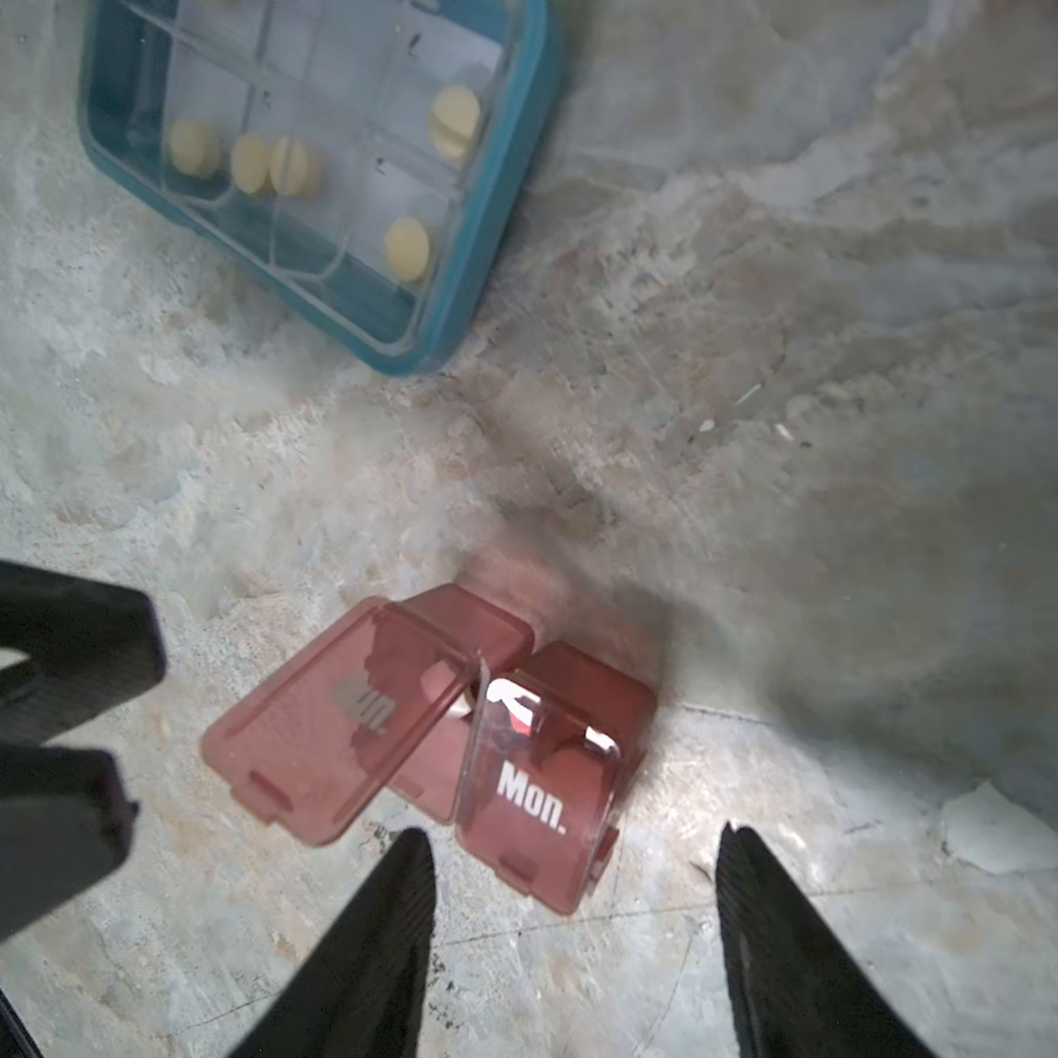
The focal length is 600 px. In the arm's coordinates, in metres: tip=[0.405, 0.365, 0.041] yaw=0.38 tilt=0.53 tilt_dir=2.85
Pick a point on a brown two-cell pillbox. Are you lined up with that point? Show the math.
Brown two-cell pillbox: pixel (508, 731)
Going straight down, the gripper lands at: (580, 832)
Error right in the image ≈ -0.015 m
Error up in the image ≈ 0.014 m
Image right, in the arm's axes = (cos(yaw), sin(yaw)) = (cos(0.38), sin(0.38)) = (0.929, 0.371)
Image up, in the arm's axes = (-sin(yaw), cos(yaw)) = (-0.371, 0.929)
Move = error right · image right + error up · image up = -0.015 · (0.929, 0.371) + 0.014 · (-0.371, 0.929) = (-0.019, 0.007) m
Target = tip + move = (0.405, 0.365) + (-0.019, 0.007) = (0.386, 0.372) m
Distance to move = √((-0.019)² + 0.007²) = 0.02025 m
Lined up (within 0.02 m)? 0.02025 ≥ 0.02, so no
